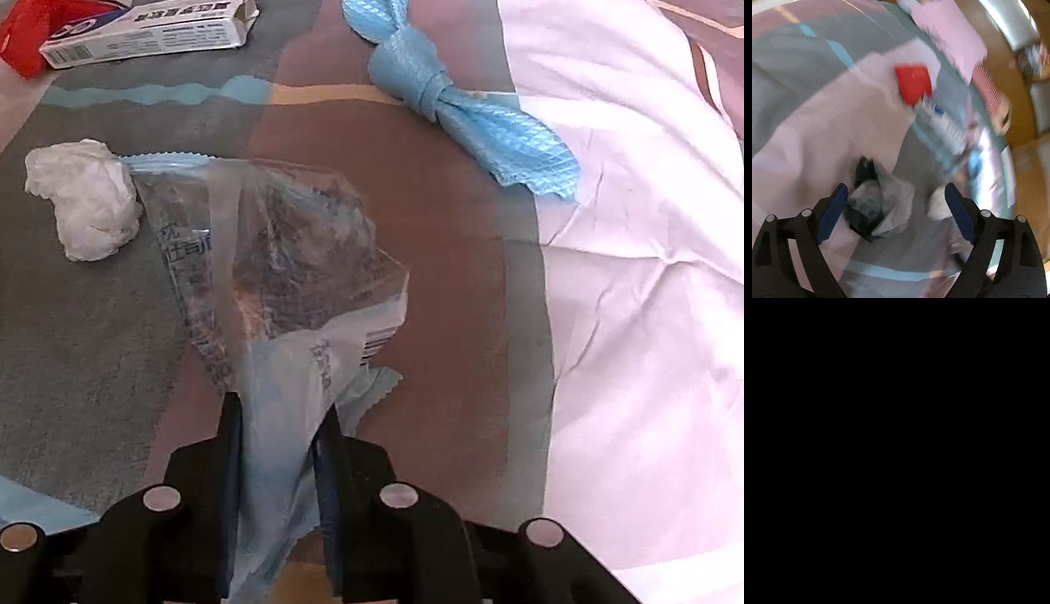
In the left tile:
> Check which of the blue cloth near column 432, row 86 and the crumpled white tissue near column 87, row 202 is farther from the camera.
The blue cloth
> What's the z-distance of the bedspread near column 639, row 217 from the camera?
About 18.1 centimeters
> Not the pixel distance, the real one: how far is the crumpled white tissue near column 87, row 202 from the spot at pixel column 72, row 54?
About 15.3 centimeters
> Let me know the depth of the shiny red wrapper near column 29, row 32.
About 21.7 centimeters
> Tell me the distance from the viewpoint to the spot at pixel column 665, row 476.
About 13.2 centimeters
> Judge whether the cardboard box near column 148, row 26 lies more than 30 centimeters away from the camera.
No
